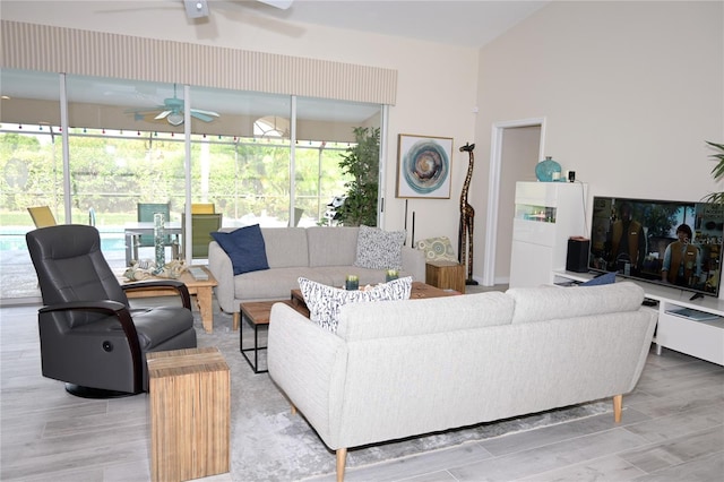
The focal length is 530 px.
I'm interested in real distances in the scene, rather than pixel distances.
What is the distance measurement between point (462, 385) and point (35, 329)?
3845 millimetres

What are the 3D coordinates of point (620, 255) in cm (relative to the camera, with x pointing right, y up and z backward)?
(245, -13, -504)

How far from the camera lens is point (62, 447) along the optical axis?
8.68ft

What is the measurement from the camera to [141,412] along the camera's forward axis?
3055 millimetres

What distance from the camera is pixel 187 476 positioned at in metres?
2.33

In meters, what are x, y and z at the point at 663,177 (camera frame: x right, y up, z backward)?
(2.71, 0.57, -4.78)

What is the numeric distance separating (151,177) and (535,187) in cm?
420

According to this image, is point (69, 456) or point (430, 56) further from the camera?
point (430, 56)

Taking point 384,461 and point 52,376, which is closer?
point 384,461

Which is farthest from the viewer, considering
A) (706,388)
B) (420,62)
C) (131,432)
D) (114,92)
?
(420,62)

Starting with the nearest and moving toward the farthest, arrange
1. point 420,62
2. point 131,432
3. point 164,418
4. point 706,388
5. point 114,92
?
point 164,418 → point 131,432 → point 706,388 → point 114,92 → point 420,62

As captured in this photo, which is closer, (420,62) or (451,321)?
(451,321)

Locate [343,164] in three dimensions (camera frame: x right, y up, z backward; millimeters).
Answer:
(-238, 975, -6797)

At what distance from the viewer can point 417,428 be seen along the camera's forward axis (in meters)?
2.53

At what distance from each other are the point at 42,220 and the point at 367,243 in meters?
3.30

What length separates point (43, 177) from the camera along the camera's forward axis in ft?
18.0

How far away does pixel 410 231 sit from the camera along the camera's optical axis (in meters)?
7.11

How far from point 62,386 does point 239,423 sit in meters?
1.31

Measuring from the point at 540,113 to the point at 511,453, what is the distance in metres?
4.49

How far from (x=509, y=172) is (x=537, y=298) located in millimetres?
4657

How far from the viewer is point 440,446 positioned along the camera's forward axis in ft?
9.14

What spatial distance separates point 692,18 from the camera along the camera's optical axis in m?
4.55

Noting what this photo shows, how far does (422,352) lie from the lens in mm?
2404
